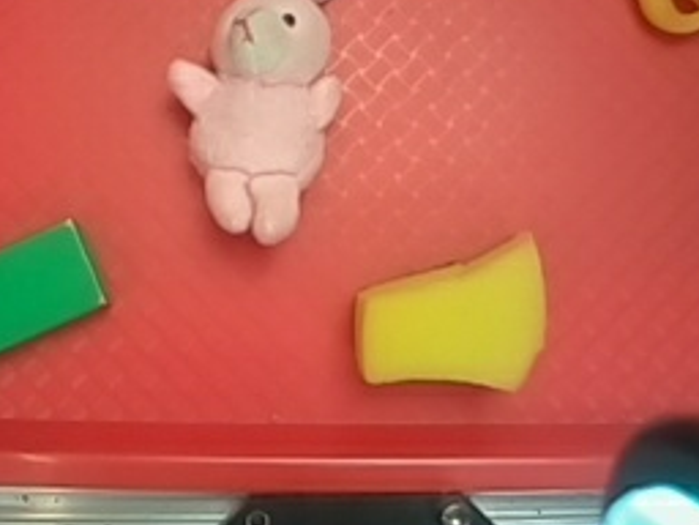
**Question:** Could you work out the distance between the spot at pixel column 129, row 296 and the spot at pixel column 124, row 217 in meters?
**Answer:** 0.025 metres

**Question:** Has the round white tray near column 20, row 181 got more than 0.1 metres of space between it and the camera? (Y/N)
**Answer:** I can't tell, because I don't see any round white tray.

